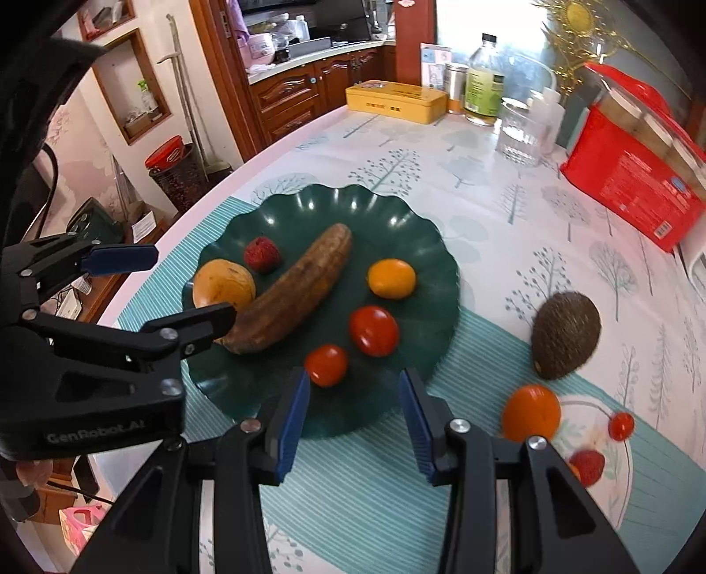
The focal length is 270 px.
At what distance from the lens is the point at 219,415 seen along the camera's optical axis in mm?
186

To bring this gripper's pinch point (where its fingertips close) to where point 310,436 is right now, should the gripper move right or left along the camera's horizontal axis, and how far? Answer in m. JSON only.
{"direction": "left", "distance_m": 0.028}

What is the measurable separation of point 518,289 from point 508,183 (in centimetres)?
17.9

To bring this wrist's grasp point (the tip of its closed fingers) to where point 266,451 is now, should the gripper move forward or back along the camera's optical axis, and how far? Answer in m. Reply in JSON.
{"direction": "back", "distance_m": 0.061}

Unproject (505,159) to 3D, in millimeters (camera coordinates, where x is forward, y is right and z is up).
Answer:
(328, 237, 225)

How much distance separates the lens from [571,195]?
285mm

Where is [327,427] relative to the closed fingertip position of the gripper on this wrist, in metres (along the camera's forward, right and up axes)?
(0.028, -0.018, -0.041)

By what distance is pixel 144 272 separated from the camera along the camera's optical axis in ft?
0.917

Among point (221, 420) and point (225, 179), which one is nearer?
point (221, 420)

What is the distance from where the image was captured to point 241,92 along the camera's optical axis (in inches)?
30.40

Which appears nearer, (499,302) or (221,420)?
(221,420)

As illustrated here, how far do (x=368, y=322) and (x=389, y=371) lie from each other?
0.124 ft

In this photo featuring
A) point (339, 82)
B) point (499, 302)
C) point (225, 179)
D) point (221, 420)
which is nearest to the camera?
point (221, 420)

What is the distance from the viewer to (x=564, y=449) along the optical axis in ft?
0.472

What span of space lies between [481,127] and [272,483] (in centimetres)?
56.8

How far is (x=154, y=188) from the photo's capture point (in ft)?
3.414

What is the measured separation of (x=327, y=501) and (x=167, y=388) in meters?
0.148

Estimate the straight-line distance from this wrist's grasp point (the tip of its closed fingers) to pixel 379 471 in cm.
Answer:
8.6

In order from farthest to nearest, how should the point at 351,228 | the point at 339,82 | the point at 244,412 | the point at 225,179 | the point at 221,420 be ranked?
the point at 339,82 → the point at 225,179 → the point at 351,228 → the point at 221,420 → the point at 244,412

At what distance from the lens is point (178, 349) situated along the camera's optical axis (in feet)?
0.279

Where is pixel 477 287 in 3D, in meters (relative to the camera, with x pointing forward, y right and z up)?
(0.224, 0.110, 0.015)

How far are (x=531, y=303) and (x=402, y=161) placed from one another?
9.76 inches

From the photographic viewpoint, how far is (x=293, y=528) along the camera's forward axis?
0.462 feet

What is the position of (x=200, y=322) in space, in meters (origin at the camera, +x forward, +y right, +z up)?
(0.106, -0.068, -0.008)

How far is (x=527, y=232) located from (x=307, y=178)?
0.281m

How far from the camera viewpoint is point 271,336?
188 mm

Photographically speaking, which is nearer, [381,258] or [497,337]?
[497,337]
